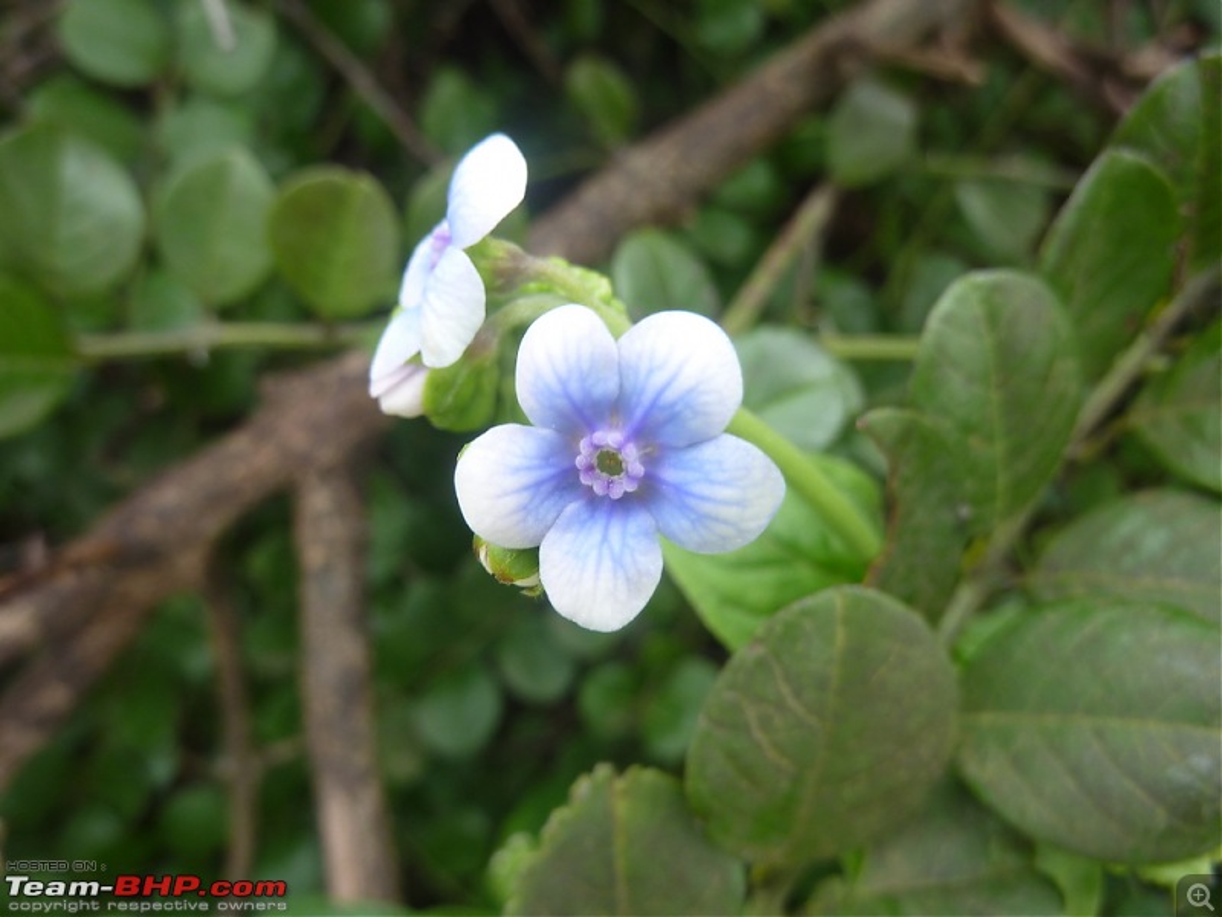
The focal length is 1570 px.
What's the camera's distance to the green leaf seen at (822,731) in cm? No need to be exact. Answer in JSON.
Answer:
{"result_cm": 10}
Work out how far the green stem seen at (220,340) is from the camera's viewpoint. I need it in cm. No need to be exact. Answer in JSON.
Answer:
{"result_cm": 14}
